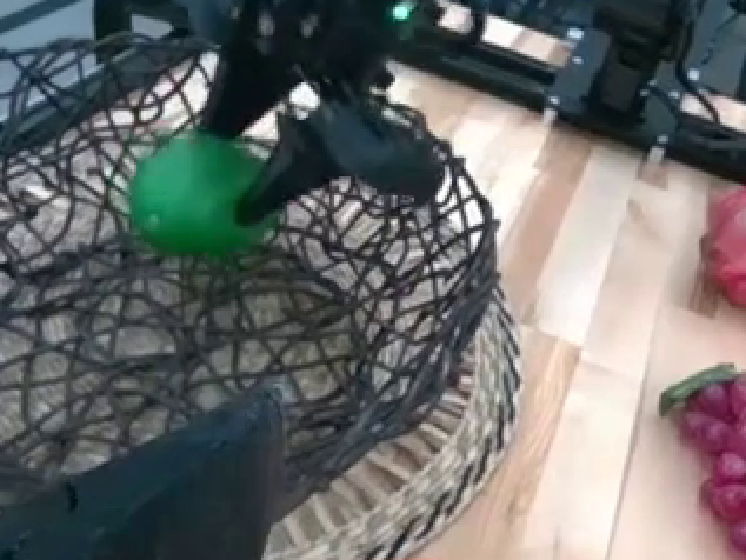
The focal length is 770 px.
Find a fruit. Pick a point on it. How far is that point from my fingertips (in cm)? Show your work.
Where the fingertips would meet: pixel (549, 421), depth: about 11.0 cm
Fruit: pixel (198, 198), depth: about 37.5 cm
Ahead = object depth - fingertip depth = 37.5 - 11.0 = 26.5 cm
Right of the fingertips: about -14.8 cm
Down from the fingertips: about -6.3 cm
Distance = sqrt(ahead^2 + right^2 + down^2) = sqrt(26.5^2 + (-14.8)^2 + (-6.3)^2) = 31.0 cm
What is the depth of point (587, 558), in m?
0.387
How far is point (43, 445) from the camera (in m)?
0.352
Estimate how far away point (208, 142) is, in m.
0.387
